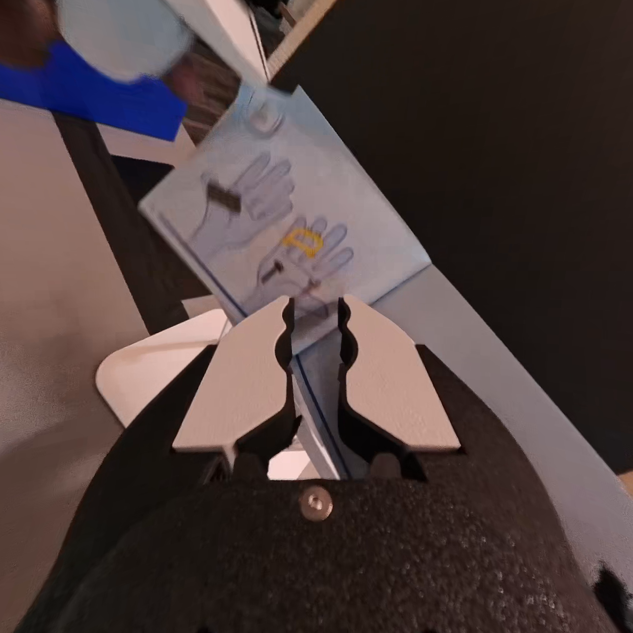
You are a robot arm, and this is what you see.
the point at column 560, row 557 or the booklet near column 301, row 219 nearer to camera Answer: That would be the point at column 560, row 557.
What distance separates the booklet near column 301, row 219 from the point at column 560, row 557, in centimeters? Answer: They're about 16.1 centimeters apart.
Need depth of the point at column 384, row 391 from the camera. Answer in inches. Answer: It's roughly 3.0 inches from the lens.
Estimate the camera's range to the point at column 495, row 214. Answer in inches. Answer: The camera is 5.1 inches from the point at column 495, row 214.
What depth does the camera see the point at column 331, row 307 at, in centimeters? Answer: About 15.6 centimeters from the camera.
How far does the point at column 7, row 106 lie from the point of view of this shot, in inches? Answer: Estimated at 13.1 inches.
